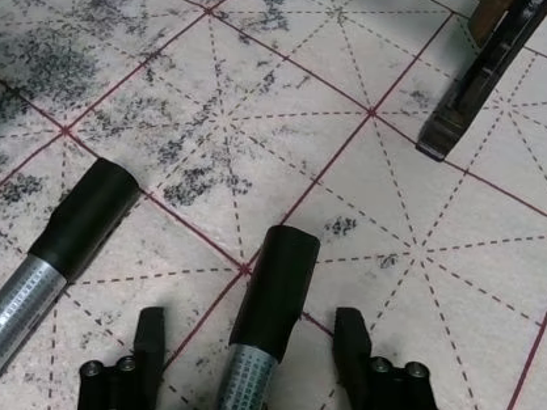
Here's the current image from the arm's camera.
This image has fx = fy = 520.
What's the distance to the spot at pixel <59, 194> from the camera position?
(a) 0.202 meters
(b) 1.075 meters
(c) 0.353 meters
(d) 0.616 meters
(a)

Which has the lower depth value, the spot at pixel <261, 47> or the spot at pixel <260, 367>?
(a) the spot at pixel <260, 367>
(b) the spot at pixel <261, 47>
(a)

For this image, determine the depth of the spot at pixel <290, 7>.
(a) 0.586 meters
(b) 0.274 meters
(b)

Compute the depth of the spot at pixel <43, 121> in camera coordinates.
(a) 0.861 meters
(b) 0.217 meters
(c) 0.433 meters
(b)

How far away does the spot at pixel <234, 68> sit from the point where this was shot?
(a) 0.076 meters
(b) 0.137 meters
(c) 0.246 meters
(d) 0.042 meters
(c)

